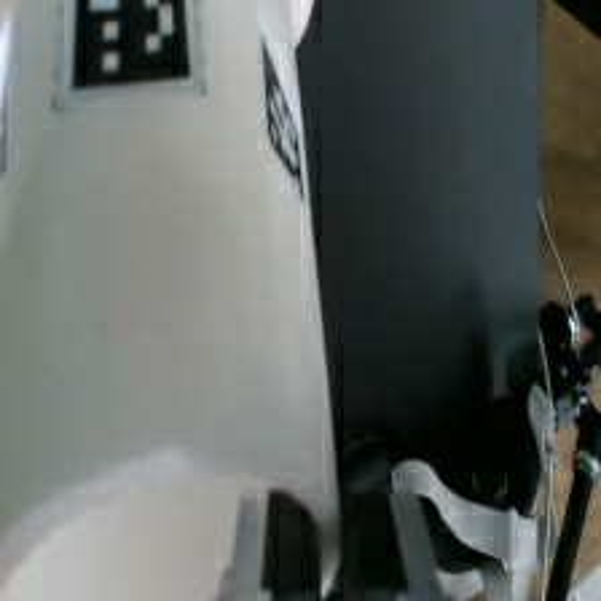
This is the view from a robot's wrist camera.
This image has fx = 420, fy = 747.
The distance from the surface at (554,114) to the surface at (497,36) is 140cm.
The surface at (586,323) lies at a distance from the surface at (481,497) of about 22cm.
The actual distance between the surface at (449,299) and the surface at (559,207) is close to 152cm.
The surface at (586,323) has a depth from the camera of 61cm.
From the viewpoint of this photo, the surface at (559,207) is 173cm away.
